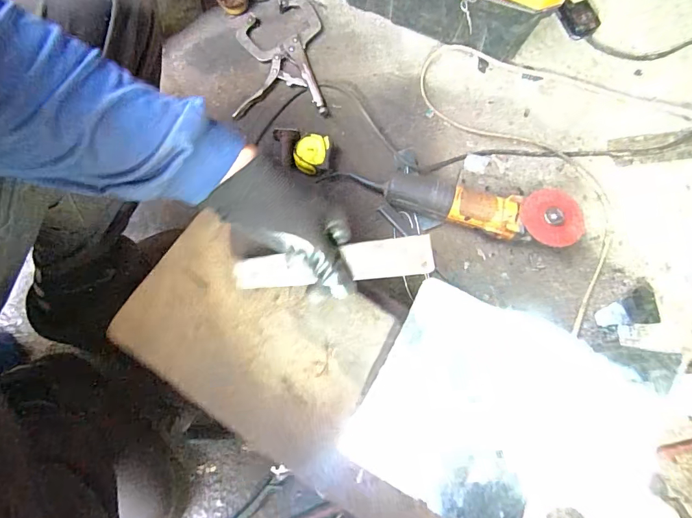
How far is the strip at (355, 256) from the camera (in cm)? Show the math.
Opposite edges: (232, 273), (433, 254)
Actual span across the view ≈ 18.1 cm
Span in the image = √((433 - 232)² + (273 - 254)²) = 202 px
Focal length ≈ 420 px
Distance = focal length × actual span / span in the image = 420 × 18.1 / 202 = 37.6 cm
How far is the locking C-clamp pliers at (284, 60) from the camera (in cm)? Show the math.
Opposite edges: (310, 2), (235, 119)
Actual span across the view ≈ 27.2 cm
Span in the image = √((310 - 235)² + (119 - 2)²) = 139 px
Distance = focal length × actual span / span in the image = 420 × 27.2 / 139 = 82.2 cm
